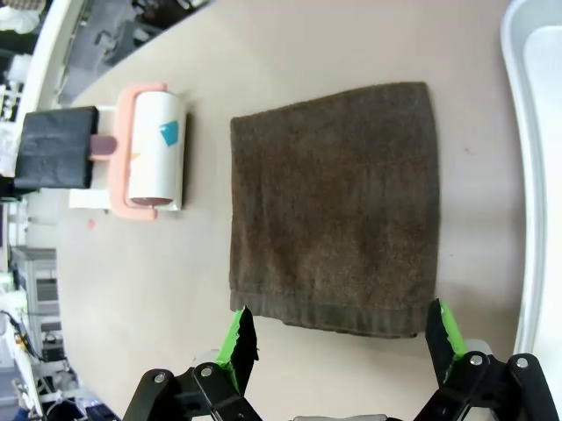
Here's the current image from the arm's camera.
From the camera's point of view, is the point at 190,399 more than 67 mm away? yes
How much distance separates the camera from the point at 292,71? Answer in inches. Depth: 9.4 in.
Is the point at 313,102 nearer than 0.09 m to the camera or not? no
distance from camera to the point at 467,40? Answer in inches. Approximately 6.3 in.
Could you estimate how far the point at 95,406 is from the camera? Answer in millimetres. Close to 1611 mm.
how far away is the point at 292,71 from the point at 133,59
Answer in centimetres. I get 31.3 cm.
